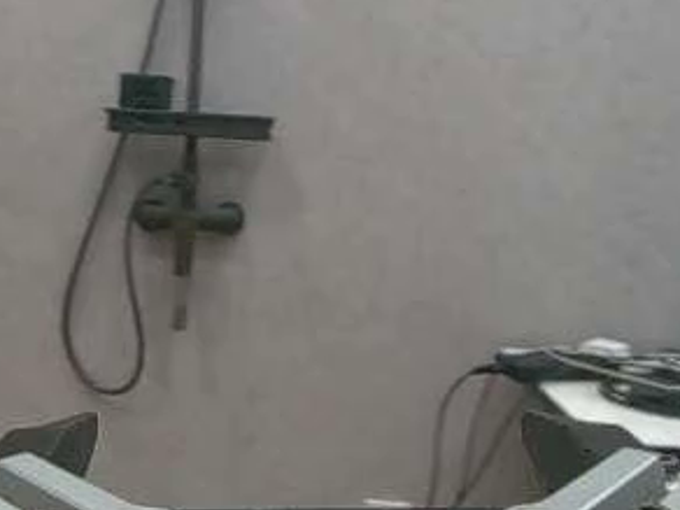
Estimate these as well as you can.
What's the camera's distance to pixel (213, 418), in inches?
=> 66.8 inches.
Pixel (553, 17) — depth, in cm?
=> 164.6 centimetres.
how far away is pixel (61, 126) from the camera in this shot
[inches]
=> 63.0 inches.
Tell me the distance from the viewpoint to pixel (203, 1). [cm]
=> 159.4 centimetres.
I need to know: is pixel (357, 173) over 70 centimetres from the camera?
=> Yep.
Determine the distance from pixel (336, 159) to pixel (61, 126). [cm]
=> 49.4 centimetres.
